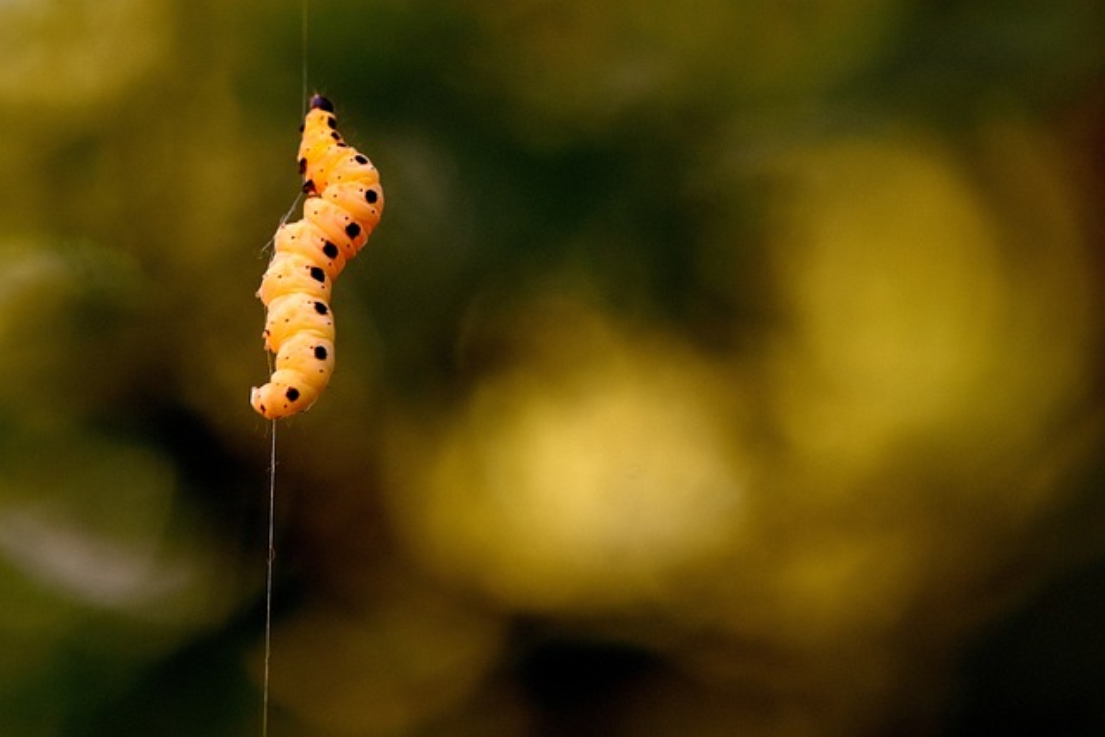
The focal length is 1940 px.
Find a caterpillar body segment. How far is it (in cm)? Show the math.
Pixel: (313, 264)
Edge pixels: (282, 416), (330, 106)
Apparent span = √((330 − 282)² + (416 − 106)²) = 314 px
Physical span ≈ 1.6 cm
Depth = focal length × physical span / apparent span = 1940 × 1.6 / 314 = 9.9 cm
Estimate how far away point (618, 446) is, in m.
0.126
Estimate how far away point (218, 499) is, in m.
0.125
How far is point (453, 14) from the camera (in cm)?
12.5
